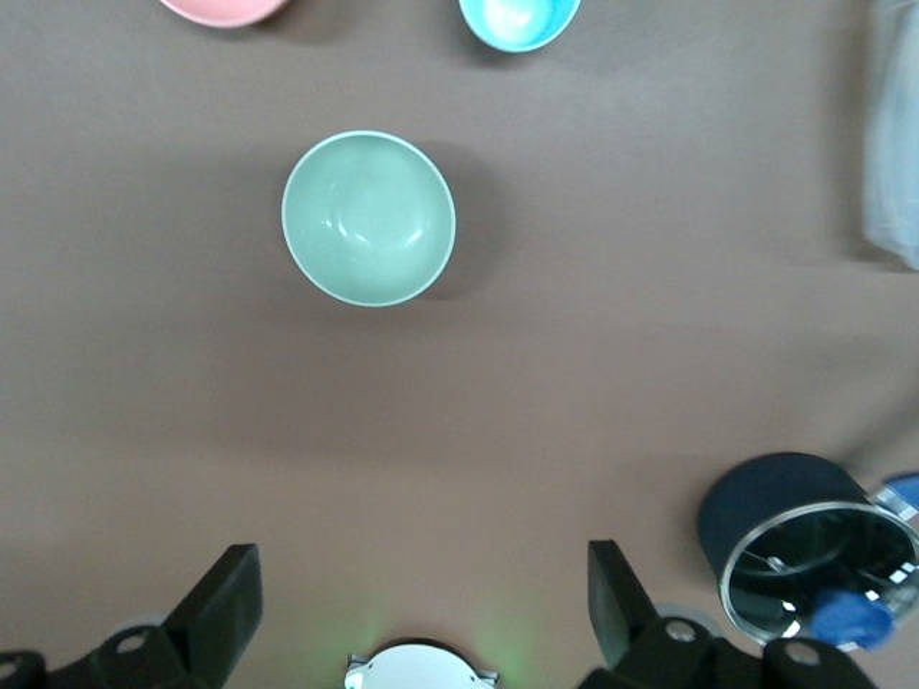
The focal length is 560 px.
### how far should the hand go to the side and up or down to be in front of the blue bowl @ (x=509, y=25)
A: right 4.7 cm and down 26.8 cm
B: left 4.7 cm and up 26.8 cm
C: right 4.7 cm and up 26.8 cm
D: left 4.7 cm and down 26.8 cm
C

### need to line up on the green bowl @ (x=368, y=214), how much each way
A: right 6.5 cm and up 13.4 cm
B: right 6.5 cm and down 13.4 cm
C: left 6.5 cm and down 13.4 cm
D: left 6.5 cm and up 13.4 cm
D

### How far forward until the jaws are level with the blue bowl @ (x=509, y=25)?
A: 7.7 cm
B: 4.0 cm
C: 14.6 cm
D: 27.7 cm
D

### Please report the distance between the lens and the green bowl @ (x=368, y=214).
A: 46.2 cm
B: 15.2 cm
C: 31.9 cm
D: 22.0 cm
A

